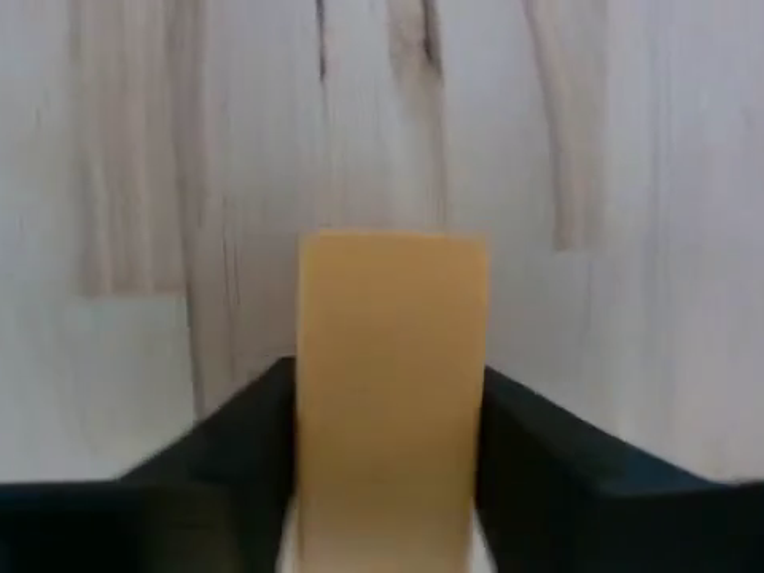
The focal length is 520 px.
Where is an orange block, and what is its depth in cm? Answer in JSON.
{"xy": [392, 285], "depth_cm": 8.2}
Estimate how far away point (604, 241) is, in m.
0.10
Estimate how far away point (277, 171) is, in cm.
10.3
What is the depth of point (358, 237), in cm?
8.1
